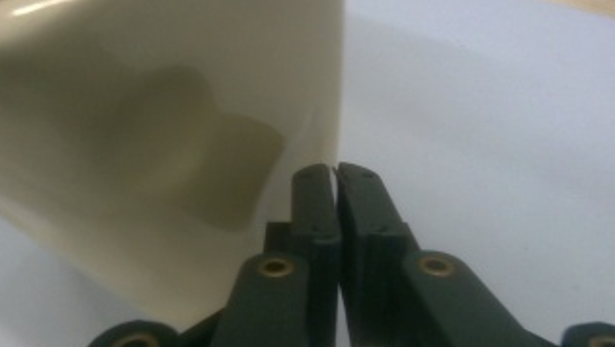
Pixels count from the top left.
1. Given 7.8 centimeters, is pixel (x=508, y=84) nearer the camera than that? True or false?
False.
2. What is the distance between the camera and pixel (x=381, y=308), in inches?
3
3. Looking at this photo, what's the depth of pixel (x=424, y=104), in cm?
18
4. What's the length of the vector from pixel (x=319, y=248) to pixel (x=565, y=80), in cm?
16
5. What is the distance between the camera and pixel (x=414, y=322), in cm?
7
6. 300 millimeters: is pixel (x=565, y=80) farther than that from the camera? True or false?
False.
